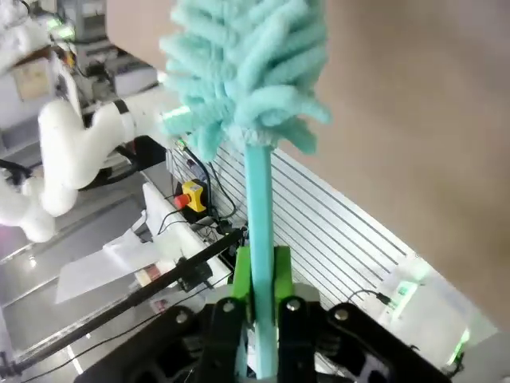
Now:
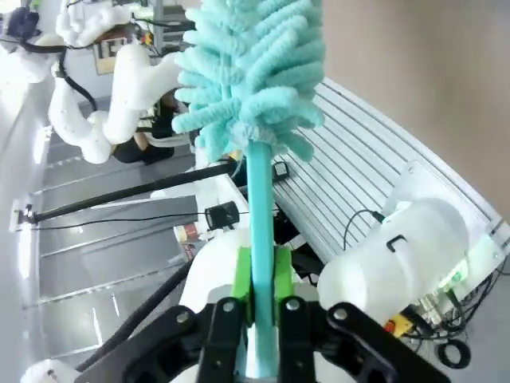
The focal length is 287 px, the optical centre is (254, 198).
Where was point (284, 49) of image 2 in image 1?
moved
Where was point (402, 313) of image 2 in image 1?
hidden
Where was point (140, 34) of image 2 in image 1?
[61, 54]
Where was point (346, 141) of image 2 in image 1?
[336, 215]
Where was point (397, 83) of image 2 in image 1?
[443, 231]
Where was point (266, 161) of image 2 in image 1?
moved
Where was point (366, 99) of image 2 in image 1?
[397, 234]
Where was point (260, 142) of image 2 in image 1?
moved
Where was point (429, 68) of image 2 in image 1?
[487, 227]
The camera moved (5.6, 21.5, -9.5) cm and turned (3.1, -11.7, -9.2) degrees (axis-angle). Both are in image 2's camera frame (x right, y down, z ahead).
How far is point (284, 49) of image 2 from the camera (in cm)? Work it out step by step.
Match in image 1: it moved, so can't triangulate
Depth by eye ≈ 9.9 cm
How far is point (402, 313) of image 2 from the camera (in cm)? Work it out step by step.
Match in image 1: hidden, so can't triangulate
Depth by eye ≈ 45.8 cm
